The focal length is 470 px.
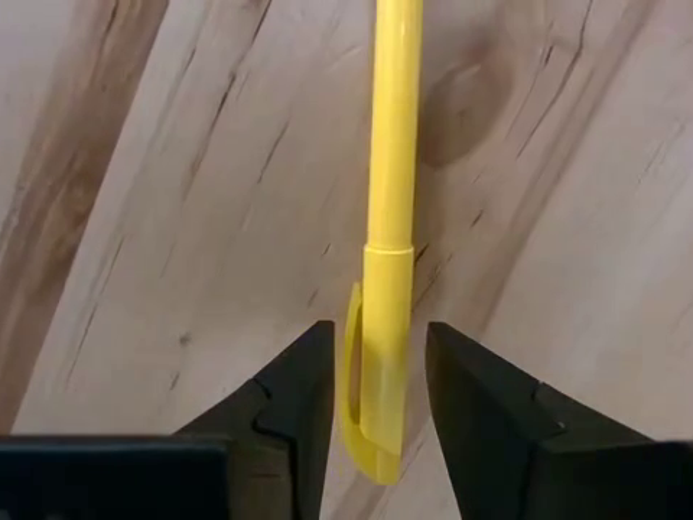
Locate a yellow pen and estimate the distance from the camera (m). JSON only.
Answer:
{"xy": [393, 145], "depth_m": 0.095}

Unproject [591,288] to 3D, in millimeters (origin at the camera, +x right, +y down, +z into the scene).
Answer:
(63, 7, 120)

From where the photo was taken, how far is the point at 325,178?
0.107 m

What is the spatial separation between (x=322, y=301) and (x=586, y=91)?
3.09 inches

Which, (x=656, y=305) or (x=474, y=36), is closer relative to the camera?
(x=474, y=36)

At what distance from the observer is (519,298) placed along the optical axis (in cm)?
11.9

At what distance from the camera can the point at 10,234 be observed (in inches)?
4.07

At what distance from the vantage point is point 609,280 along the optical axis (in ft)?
0.394

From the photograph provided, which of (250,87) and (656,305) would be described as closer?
(250,87)

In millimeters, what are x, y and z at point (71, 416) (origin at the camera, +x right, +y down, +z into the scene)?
(-69, 39, 116)

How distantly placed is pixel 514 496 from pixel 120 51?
0.356ft

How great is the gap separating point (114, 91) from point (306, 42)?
1.65 inches

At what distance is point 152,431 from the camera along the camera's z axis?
11.9 cm

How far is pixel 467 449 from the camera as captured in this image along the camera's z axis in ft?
0.265

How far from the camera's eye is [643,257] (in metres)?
0.119

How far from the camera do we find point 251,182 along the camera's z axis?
0.346 feet

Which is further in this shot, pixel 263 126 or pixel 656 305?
pixel 656 305

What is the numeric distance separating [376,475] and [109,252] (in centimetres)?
8.1
